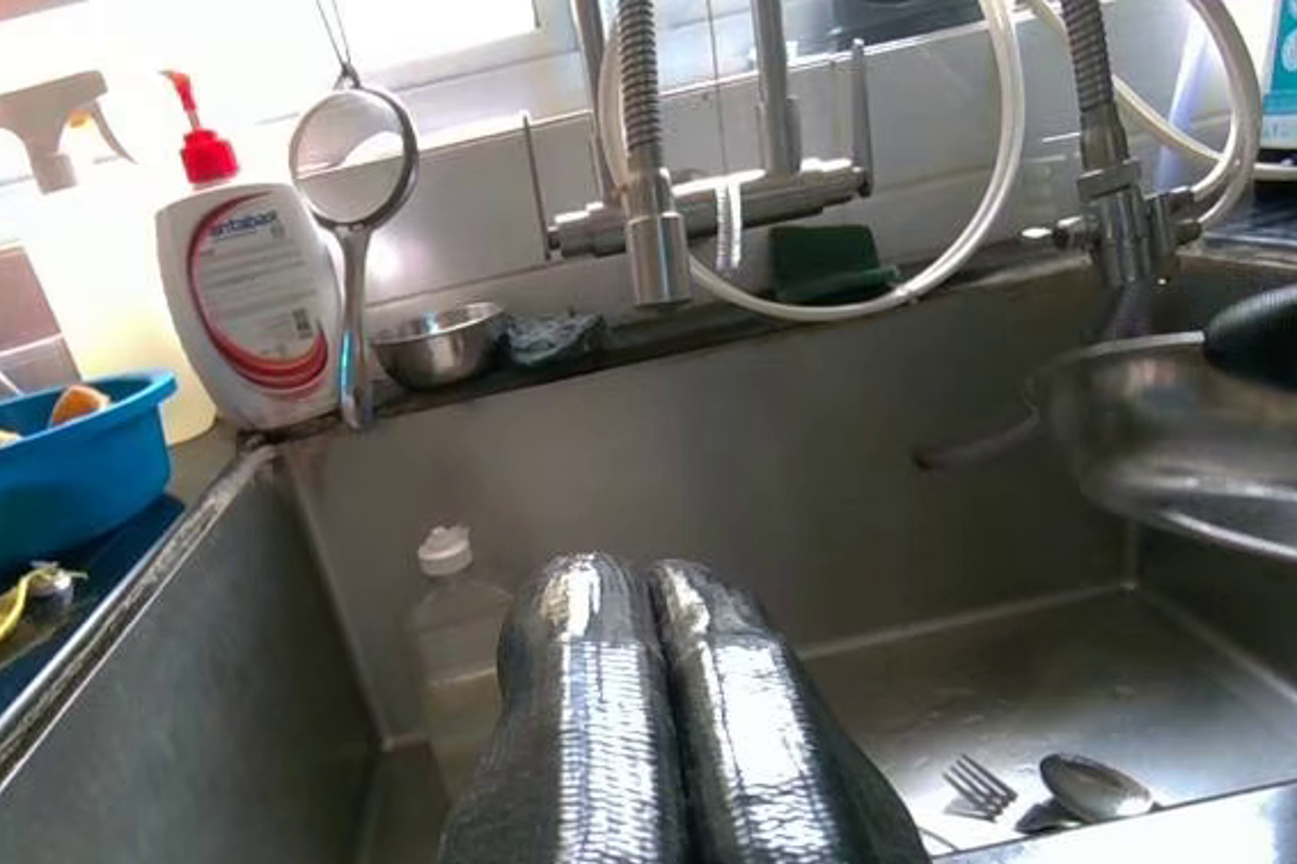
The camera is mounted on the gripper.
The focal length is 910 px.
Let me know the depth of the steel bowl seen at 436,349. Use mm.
approx. 525 millimetres
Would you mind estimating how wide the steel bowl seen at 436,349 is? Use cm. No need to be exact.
approx. 7 centimetres
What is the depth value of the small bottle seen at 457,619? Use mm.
approx. 513 millimetres
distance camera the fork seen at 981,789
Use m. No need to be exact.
approx. 0.49 metres
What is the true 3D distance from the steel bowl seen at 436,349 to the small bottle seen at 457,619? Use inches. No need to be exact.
approx. 6 inches
